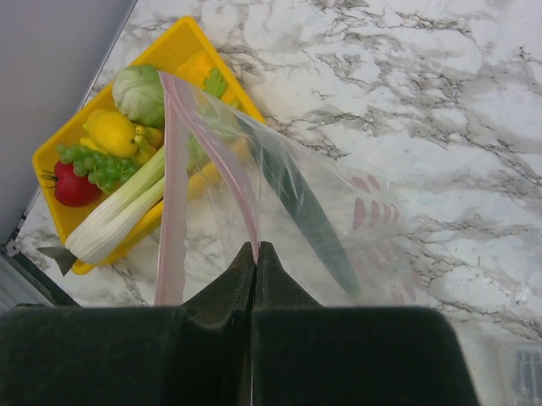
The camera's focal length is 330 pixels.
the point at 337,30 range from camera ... 49.0 cm
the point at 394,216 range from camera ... 42.1 cm
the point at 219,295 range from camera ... 8.5 cm
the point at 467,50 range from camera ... 42.5 cm
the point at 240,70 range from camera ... 53.5 cm
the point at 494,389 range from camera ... 35.9 cm
